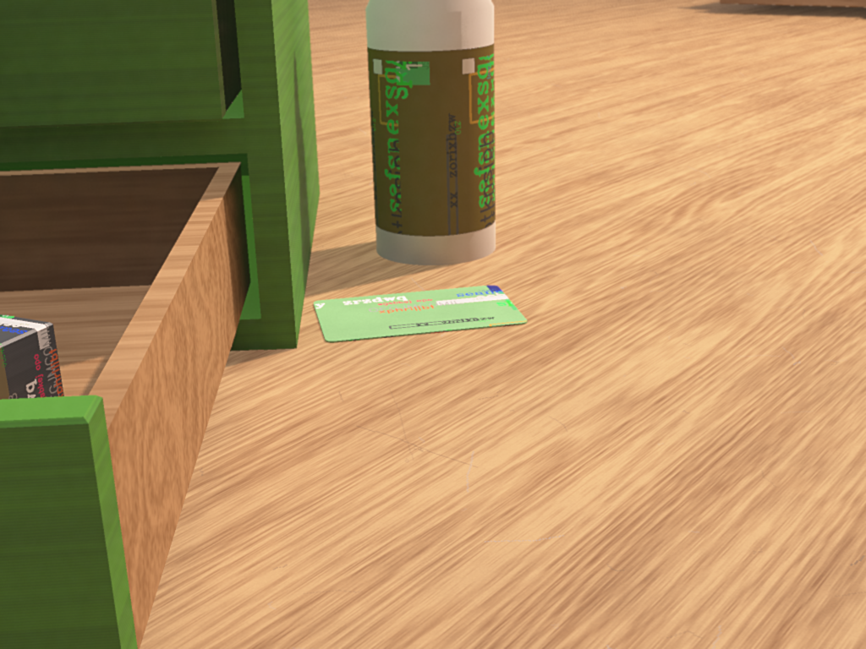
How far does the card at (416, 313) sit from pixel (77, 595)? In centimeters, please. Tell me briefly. Somewhere around 28.3cm.
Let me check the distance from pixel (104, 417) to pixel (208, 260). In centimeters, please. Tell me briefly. ~16.2cm
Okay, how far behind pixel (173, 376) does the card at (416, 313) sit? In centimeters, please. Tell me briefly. By about 18.6cm.
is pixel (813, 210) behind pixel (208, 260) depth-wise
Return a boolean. True
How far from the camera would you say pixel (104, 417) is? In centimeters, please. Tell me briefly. 21.5cm, roughly.
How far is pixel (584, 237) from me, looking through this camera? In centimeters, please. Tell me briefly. Maybe 59.7cm.
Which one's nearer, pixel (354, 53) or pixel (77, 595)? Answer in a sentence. That would be pixel (77, 595).
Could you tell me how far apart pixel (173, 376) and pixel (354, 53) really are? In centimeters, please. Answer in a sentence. My estimate is 121.6cm.
